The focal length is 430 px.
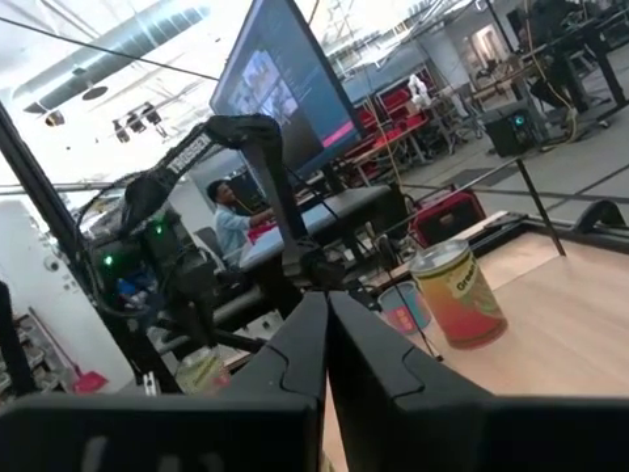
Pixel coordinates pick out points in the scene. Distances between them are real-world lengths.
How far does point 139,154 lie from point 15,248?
5.458 ft

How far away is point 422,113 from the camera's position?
5.184 meters

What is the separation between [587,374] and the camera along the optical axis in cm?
35.8

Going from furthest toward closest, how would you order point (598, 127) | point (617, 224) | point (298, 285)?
point (598, 127) → point (298, 285) → point (617, 224)

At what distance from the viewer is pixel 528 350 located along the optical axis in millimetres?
422

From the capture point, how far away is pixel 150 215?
0.616 m

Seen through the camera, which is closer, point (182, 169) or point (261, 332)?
point (182, 169)

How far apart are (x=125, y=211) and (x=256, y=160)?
257 millimetres

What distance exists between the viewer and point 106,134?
4668 millimetres

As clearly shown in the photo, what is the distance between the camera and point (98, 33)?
3.699 meters

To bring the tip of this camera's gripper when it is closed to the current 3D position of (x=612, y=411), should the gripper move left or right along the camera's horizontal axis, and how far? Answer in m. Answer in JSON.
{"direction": "right", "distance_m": 0.020}

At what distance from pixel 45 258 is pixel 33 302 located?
48.7 cm

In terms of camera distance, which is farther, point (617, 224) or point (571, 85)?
point (571, 85)

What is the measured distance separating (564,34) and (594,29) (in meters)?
0.277

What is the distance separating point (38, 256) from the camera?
4.400 metres

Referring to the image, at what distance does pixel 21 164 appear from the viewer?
2.374 feet

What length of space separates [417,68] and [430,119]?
61.1 centimetres

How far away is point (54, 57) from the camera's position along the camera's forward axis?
3.619 meters

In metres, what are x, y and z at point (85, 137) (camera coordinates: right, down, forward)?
(-2.562, -1.105, 4.579)

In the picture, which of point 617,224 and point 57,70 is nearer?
point 617,224

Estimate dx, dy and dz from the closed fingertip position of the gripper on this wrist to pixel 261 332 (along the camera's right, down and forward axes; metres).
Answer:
(-0.143, 0.231, 0.983)

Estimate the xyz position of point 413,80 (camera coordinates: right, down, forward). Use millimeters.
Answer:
(1155, -1830, 5098)

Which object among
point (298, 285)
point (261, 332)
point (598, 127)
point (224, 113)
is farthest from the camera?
point (598, 127)

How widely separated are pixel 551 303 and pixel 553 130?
495.0 cm

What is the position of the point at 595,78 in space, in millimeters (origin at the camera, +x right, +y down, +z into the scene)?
(2931, -1652, 4621)

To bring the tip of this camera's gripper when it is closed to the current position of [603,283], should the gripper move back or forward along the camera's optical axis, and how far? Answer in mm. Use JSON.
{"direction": "forward", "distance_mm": 352}

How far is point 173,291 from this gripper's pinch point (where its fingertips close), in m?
0.541
